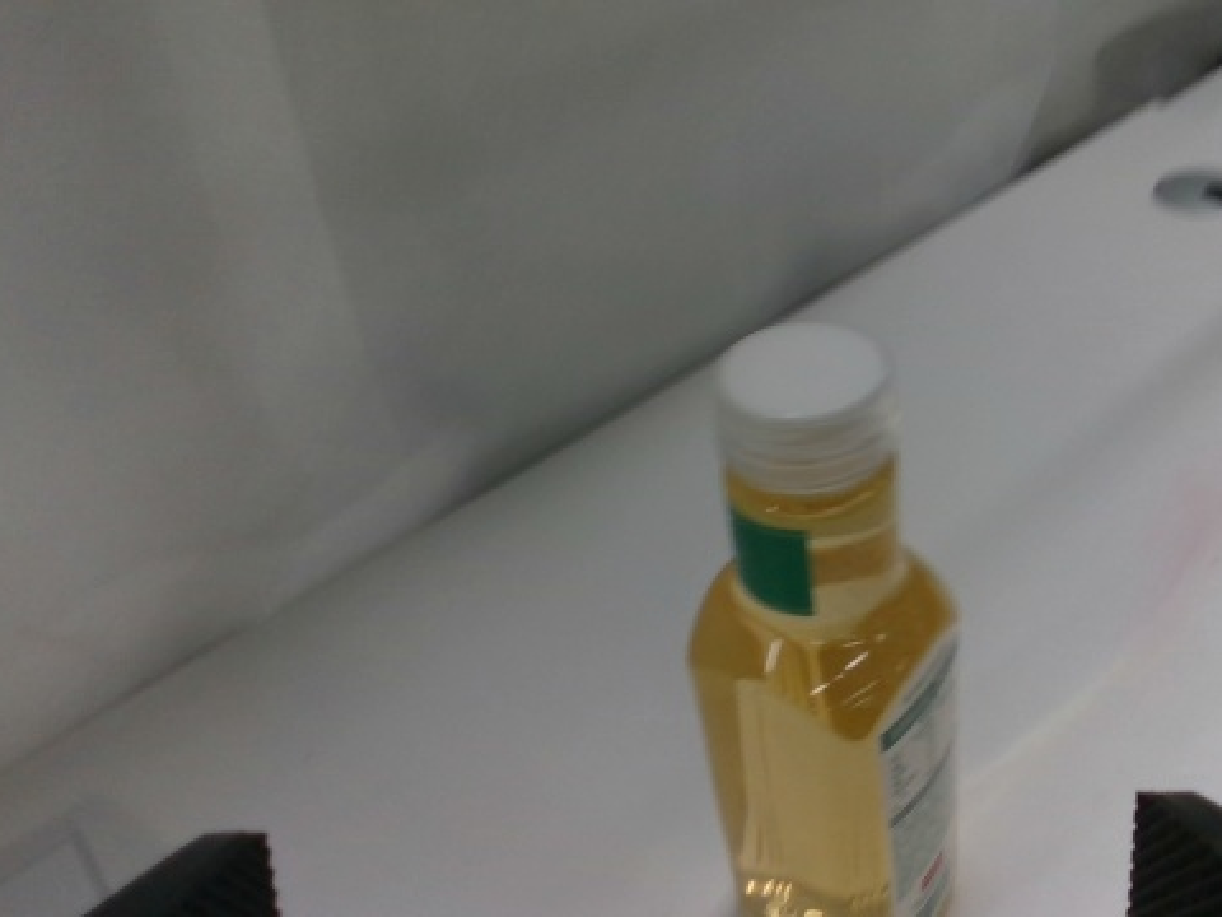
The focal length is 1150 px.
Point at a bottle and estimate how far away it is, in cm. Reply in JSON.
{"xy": [823, 638], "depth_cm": 24.3}
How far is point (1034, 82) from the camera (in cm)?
69.5
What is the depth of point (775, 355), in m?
0.244
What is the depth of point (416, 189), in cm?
43.2
